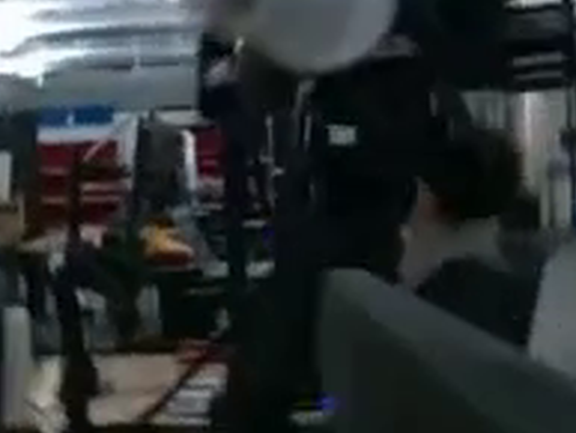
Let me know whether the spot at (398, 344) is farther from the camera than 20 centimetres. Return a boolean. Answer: false
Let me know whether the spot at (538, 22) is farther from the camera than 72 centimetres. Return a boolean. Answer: false
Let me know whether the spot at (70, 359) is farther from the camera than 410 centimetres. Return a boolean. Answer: false
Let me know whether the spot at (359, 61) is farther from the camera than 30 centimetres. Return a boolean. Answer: true
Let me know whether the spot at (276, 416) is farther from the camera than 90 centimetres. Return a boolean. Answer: false
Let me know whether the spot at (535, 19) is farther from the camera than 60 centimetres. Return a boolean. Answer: false
